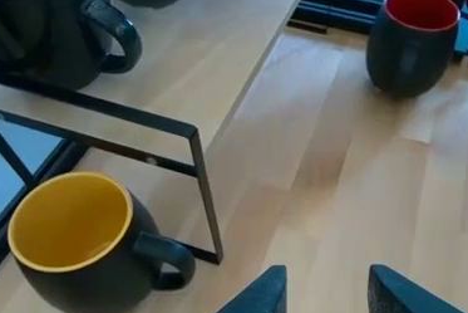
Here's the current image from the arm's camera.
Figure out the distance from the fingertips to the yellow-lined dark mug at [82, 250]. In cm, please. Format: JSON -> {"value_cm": 30.4}
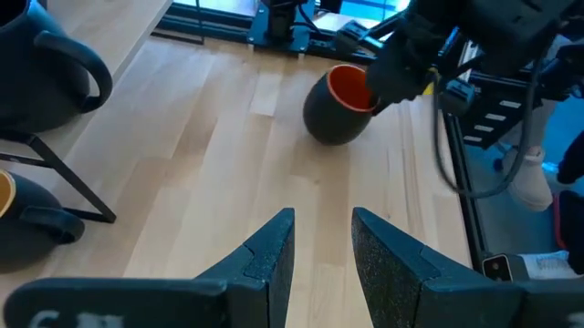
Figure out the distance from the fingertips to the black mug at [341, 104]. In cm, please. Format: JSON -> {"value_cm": 31.5}
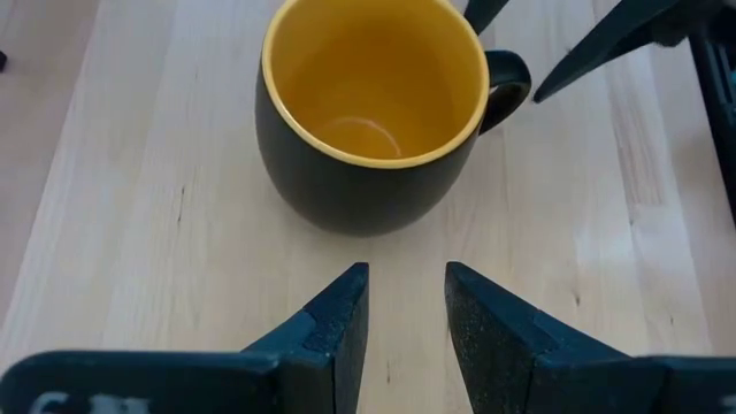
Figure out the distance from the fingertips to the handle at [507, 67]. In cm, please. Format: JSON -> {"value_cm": 11.2}
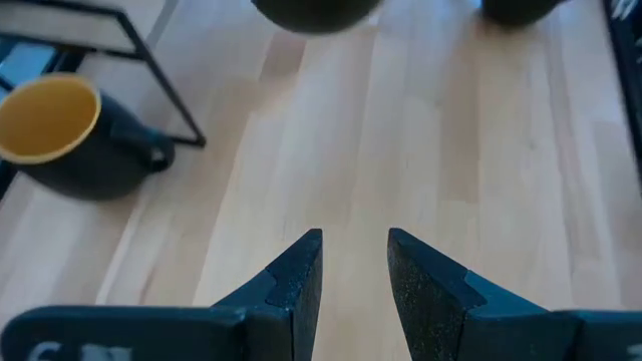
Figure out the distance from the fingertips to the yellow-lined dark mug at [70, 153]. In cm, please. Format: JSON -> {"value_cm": 26.7}
